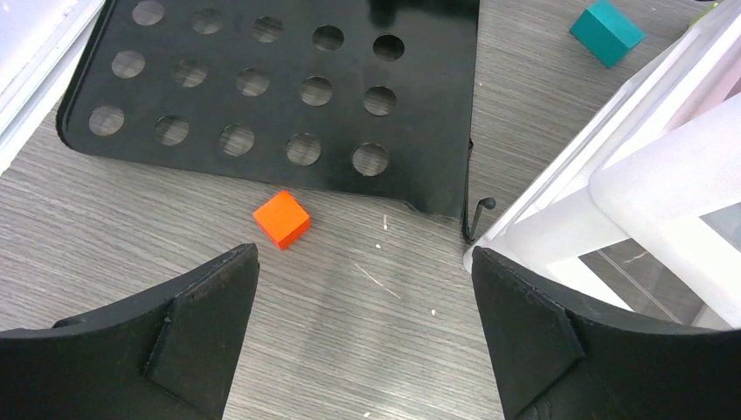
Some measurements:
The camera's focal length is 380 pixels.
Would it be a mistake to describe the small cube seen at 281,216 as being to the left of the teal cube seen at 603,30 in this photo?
No.
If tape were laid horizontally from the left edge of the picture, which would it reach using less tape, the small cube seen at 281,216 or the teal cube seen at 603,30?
The small cube.
